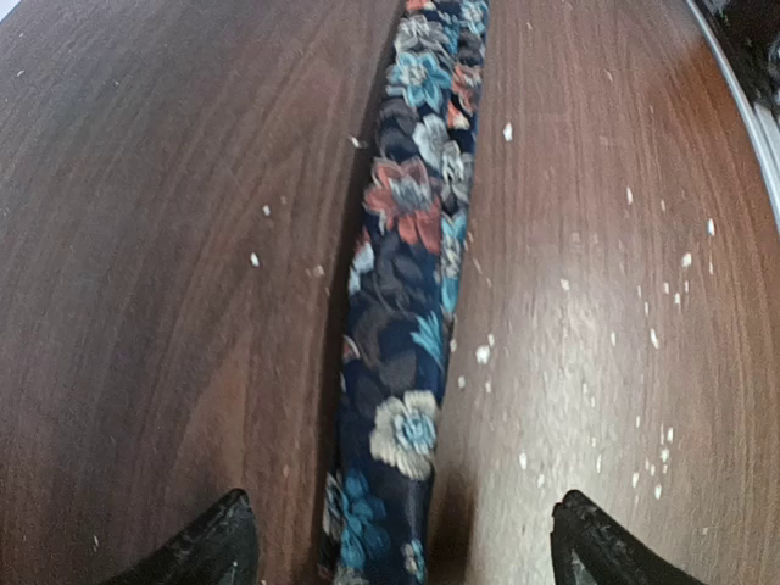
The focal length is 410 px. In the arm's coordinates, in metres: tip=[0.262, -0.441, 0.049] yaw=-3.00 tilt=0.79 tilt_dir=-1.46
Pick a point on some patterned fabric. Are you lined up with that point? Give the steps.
Patterned fabric: pixel (405, 274)
Going straight down, the gripper lands at: (403, 512)
Offset right in the image: about 0.000 m
Offset up in the image: about 0.072 m
Image right, in the arm's axes = (cos(yaw), sin(yaw)) = (cos(-3.00), sin(-3.00)) = (-0.990, -0.141)
Image up, in the arm's axes = (-sin(yaw), cos(yaw)) = (0.141, -0.990)
Move = offset right * image right + offset up * image up = 0.000 * (-0.990, -0.141) + 0.072 * (0.141, -0.990) = (0.010, -0.071) m
Target = tip + move = (0.262, -0.441) + (0.010, -0.071) = (0.272, -0.512) m
Distance to move = sqrt(0.010^2 + (-0.071)^2) = 0.072 m
Lined up (within 0.02 m)? 0.072 >= 0.02, so no
